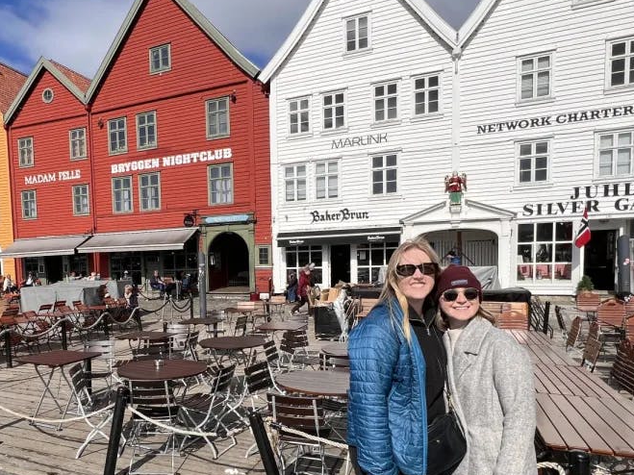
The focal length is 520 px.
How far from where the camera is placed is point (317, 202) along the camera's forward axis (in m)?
23.1

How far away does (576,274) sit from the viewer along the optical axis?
20.5 m

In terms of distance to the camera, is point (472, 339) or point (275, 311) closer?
point (472, 339)

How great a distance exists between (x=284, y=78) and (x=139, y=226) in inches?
392

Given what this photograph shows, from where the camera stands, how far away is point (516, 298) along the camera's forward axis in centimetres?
1436

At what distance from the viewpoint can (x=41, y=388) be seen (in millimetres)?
8056

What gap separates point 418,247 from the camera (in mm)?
2687

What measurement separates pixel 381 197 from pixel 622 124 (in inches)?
322

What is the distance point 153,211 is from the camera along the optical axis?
25196 mm

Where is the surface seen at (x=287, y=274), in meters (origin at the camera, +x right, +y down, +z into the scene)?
(-1.47, 1.72, 23.51)

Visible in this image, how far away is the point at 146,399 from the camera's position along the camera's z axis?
5.41 meters

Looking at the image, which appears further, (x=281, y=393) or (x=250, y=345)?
(x=250, y=345)

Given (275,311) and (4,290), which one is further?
(4,290)

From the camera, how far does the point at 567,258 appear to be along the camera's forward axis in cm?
2088

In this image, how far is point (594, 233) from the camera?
73.1ft

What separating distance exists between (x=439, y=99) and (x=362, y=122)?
9.75 ft

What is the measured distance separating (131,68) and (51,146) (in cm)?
628

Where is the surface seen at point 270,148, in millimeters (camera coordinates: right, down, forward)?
(-2220, -3895, 23588)

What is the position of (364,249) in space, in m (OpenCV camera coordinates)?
(1.85, 0.60, 23.11)

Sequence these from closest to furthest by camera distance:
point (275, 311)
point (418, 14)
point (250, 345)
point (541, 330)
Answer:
point (250, 345) < point (541, 330) < point (275, 311) < point (418, 14)

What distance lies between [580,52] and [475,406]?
2132 cm

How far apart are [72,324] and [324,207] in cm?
1247

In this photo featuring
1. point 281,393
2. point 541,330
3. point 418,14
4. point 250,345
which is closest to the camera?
point 281,393
